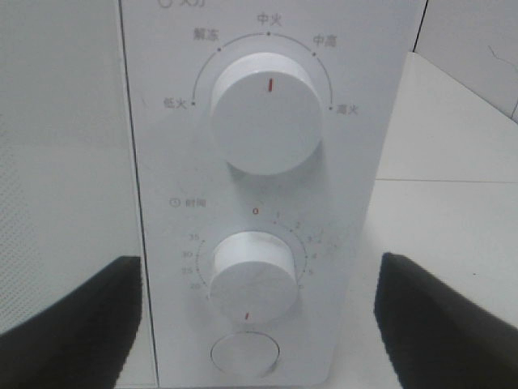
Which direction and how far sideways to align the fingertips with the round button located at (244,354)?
Left: 0.7 centimetres.
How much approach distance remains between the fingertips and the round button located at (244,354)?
About 6.6 centimetres.
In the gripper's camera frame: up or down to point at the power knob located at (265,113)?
Up.
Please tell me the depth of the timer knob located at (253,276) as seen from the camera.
About 16.2 centimetres.
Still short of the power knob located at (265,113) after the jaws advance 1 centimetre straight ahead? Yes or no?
Yes.
